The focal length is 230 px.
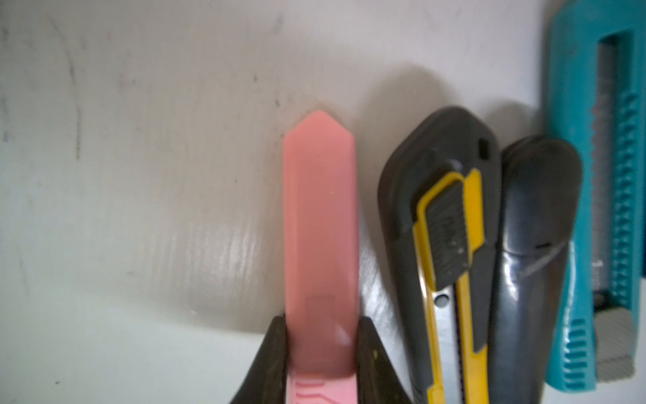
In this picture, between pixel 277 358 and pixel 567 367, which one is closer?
pixel 277 358

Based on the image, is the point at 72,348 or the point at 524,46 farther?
the point at 72,348

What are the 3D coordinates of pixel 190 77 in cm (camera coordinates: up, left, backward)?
(3.6, 4.1, -7.0)

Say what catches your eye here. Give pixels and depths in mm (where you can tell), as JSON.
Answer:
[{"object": "yellow-and-black cutter", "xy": [451, 244], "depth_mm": 67}, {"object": "pink art knife", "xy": [320, 227]}]

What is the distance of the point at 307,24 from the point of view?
6.7 cm

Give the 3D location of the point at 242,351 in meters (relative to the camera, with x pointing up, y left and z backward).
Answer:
(-0.061, 0.034, -0.098)

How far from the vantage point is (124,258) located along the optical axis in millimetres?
84

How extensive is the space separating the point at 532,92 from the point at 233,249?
115 mm

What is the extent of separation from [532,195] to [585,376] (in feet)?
0.280

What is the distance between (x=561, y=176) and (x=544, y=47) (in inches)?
1.51

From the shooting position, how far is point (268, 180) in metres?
0.079

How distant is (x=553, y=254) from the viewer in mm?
74

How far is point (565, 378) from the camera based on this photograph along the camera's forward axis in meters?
0.094

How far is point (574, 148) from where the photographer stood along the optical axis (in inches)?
2.66

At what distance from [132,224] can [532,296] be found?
0.143 meters

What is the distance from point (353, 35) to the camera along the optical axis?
0.068 m

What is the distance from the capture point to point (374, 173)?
0.080m
